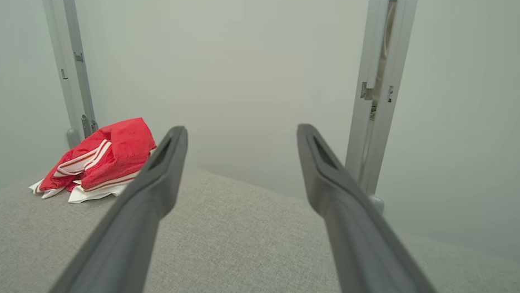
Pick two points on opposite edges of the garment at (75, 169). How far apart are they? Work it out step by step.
Actual size ≈ 20.9 cm
Edges: (32, 189), (151, 135)
Size in pixels = √((151 − 32)² + (189 − 135)²) = 131 px
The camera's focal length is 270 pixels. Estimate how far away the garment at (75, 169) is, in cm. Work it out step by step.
Distance = focal length × actual size / size in pixels = 270 × 20.9 / 131 = 43.1 cm
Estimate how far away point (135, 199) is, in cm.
7.4
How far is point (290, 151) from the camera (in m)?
0.710
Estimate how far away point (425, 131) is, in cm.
54.3
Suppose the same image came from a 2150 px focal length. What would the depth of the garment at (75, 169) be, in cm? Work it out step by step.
Distance = focal length × actual size / size in pixels = 2150 × 20.9 / 131 = 343.0 cm
